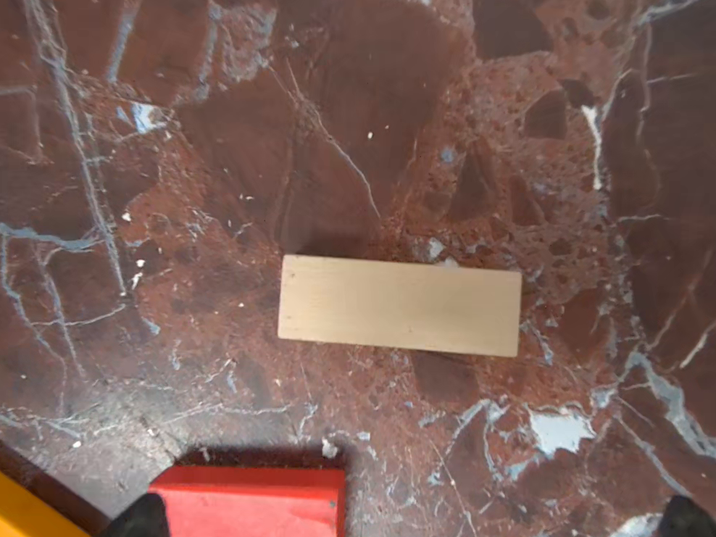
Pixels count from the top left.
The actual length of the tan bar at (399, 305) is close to 0.08 meters.
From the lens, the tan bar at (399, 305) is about 0.15 meters away.
